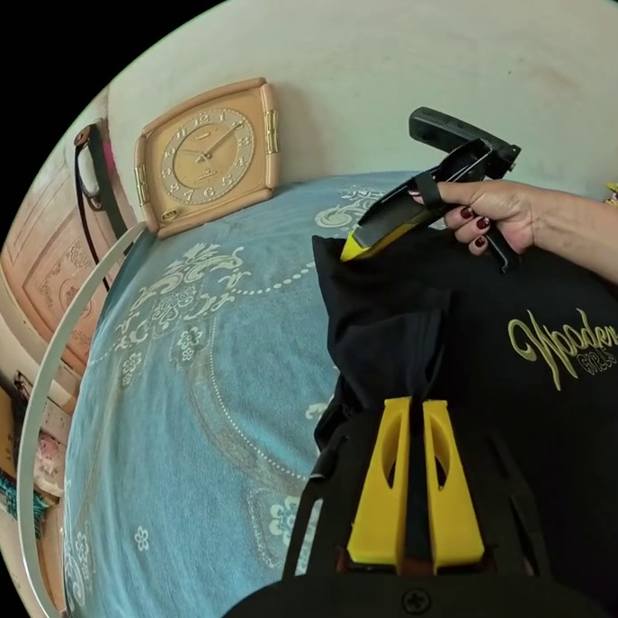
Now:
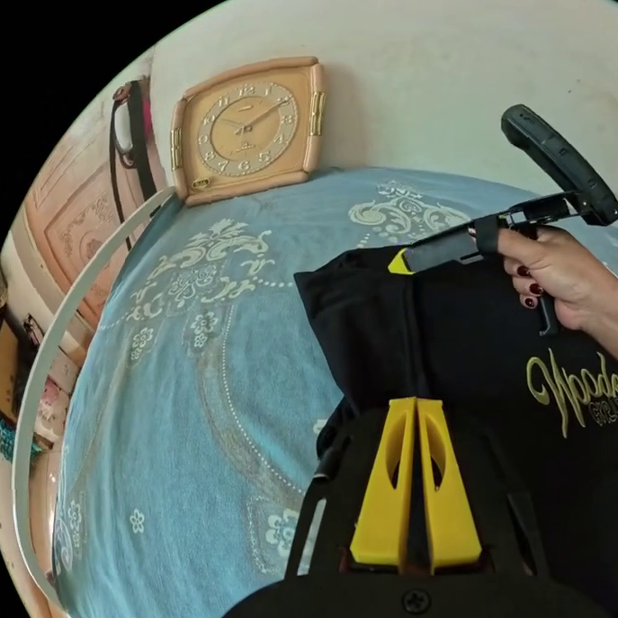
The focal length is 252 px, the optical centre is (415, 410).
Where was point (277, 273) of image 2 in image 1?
[254, 282]
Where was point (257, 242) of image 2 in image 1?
[232, 259]
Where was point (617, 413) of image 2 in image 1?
[607, 361]
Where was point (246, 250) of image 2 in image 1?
[221, 268]
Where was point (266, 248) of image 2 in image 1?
[241, 263]
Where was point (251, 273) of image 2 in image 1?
[229, 286]
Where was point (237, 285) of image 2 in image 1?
[217, 299]
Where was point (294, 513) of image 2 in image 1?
[295, 500]
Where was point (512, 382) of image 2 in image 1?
[498, 347]
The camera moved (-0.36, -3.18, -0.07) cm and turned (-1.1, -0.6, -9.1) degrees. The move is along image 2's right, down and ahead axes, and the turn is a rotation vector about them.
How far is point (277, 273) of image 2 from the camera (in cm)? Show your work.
Match in image 1: (254, 282)
Lens distortion: too large to triangulate
Depth ~ 28.5 cm
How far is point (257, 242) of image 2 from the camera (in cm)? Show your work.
Match in image 1: (232, 259)
Lens distortion: too large to triangulate
Depth ~ 31.0 cm
